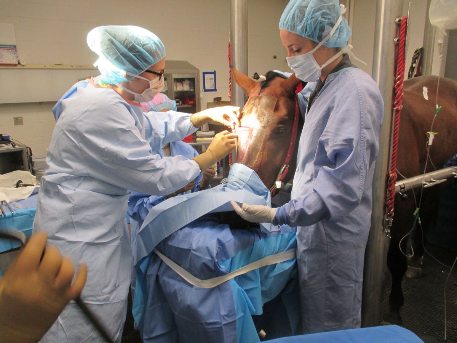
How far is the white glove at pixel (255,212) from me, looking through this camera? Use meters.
1.32 m
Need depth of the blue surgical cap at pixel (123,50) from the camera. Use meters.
1.56 m
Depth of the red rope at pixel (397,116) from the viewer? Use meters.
1.52 m
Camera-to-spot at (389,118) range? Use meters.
1.50 m
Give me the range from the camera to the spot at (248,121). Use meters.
1.66 m
